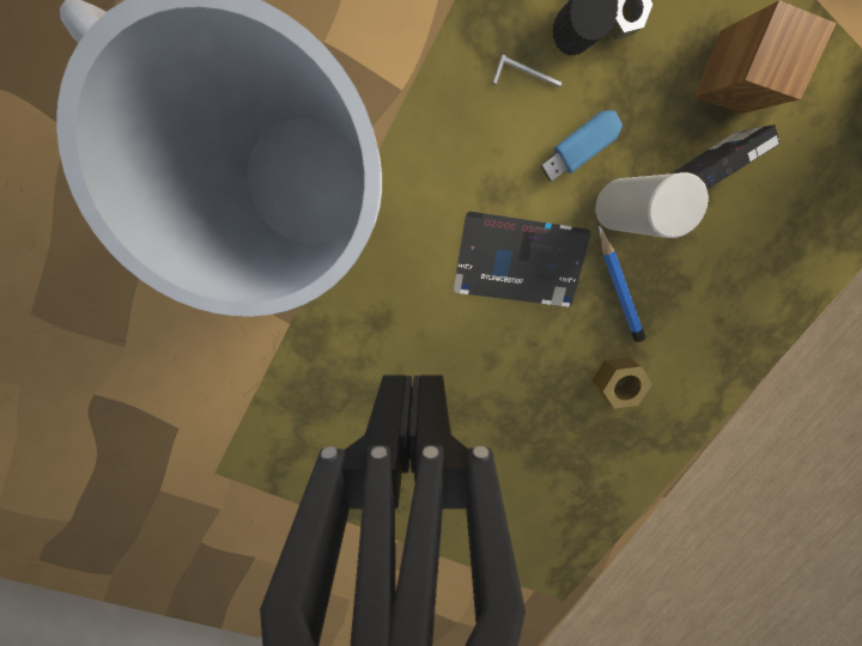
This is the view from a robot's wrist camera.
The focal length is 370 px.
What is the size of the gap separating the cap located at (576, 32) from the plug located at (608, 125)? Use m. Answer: 0.03
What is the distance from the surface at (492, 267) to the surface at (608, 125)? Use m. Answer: 0.11
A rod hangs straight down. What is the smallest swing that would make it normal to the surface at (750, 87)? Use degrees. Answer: 88
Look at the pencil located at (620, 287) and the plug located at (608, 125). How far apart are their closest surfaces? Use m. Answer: 0.04
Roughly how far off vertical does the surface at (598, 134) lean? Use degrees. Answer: 90
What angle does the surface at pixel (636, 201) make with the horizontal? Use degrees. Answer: 90
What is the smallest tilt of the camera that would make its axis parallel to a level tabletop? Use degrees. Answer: 71
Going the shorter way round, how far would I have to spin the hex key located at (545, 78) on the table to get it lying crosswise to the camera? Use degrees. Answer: 19
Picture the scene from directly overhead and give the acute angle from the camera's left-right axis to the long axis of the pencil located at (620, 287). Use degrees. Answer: 62
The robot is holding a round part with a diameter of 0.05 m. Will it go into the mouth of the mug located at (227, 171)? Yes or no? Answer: yes
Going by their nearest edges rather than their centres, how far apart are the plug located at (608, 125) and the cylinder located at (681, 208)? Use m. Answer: 0.02
